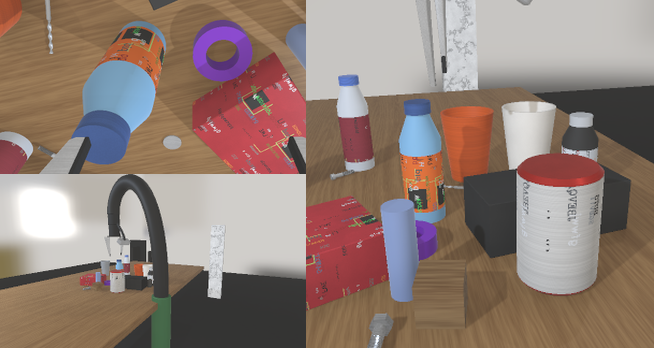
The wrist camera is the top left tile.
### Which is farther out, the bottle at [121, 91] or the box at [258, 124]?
the box

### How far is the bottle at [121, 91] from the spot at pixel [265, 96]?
133 mm

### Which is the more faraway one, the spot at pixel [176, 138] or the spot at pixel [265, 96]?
the spot at pixel [176, 138]

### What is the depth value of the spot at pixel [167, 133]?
328 mm

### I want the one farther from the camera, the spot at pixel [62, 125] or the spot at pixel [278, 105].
the spot at pixel [62, 125]

